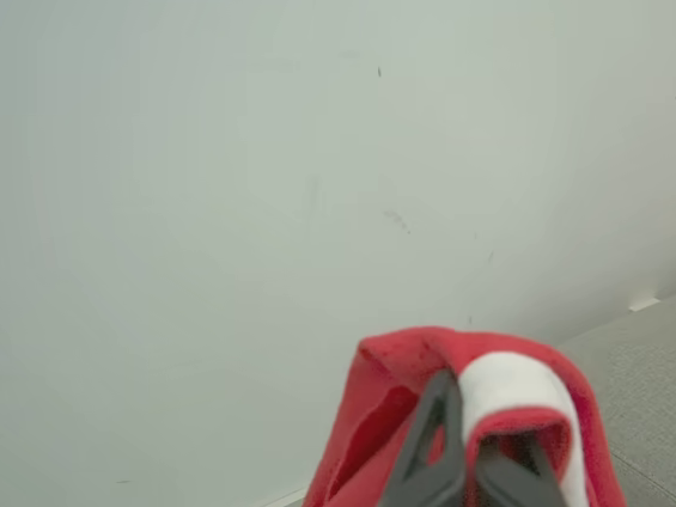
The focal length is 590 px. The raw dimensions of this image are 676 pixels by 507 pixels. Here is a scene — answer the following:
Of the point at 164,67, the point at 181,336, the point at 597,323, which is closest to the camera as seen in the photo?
the point at 164,67

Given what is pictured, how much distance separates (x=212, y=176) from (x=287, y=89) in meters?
0.112

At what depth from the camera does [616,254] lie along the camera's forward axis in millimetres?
950

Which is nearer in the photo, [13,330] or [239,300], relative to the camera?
[13,330]

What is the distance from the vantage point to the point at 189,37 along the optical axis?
566mm

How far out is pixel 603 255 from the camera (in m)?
0.936

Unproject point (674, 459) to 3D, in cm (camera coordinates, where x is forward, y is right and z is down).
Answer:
(45.3, 29.6, 18.0)

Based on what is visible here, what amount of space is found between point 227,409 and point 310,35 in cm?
41.1

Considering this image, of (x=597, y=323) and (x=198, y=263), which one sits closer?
(x=198, y=263)

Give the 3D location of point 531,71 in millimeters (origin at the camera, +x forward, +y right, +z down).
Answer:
(742, 246, -232)

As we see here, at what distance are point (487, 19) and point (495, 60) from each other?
0.154 feet

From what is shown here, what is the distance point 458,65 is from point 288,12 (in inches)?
8.21

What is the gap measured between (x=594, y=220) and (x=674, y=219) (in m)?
0.234

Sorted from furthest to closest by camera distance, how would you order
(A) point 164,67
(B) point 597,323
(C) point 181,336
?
(B) point 597,323 → (C) point 181,336 → (A) point 164,67

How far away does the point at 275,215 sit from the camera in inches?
25.63

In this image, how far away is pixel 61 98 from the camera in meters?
0.537

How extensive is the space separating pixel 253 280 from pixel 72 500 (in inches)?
11.75

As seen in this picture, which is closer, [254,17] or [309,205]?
[254,17]

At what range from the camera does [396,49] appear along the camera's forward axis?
2.150 ft

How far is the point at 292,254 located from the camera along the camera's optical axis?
0.673 meters

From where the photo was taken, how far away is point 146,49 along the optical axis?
55.4 cm

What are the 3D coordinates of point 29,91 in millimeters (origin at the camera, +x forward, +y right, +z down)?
(526, -235, -124)

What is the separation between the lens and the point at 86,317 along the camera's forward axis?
59.5 cm
